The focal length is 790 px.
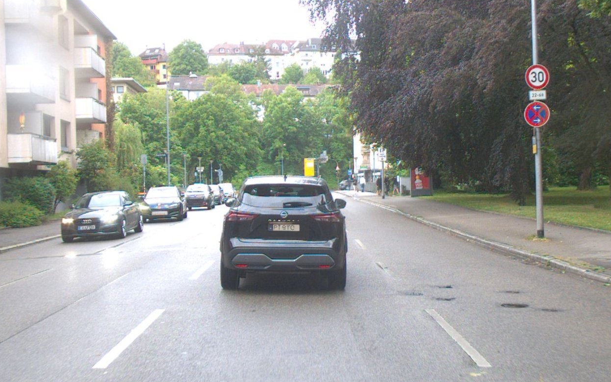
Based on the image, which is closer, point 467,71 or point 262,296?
point 262,296

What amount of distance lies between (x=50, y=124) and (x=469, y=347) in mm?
37276

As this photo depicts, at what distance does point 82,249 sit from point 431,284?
39.8 ft

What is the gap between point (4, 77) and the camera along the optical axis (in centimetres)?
3278

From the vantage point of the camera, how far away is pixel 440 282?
12.4 m

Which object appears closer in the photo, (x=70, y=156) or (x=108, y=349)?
(x=108, y=349)

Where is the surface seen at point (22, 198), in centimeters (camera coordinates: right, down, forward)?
(-1178, 27, 3320)

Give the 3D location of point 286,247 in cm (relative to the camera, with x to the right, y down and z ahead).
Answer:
(-26, 72, 1056)

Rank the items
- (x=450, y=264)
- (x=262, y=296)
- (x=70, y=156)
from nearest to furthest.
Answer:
(x=262, y=296) < (x=450, y=264) < (x=70, y=156)

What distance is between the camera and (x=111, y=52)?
56.1m

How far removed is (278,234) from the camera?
418 inches

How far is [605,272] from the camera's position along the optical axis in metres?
12.9

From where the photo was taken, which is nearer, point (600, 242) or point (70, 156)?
point (600, 242)

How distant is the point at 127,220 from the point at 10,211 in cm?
867

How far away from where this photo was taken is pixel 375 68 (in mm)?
44513

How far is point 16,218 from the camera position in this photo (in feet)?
103

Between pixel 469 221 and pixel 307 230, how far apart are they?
59.4 feet

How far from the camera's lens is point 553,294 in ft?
35.8

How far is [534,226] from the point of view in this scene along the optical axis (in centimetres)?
2314

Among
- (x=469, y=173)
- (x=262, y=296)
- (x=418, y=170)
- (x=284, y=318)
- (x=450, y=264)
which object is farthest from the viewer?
(x=418, y=170)

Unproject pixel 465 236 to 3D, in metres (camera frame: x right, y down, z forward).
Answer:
(4.67, 1.26, 22.97)

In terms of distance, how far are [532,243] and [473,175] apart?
103ft

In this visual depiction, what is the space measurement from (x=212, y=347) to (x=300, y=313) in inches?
95.4
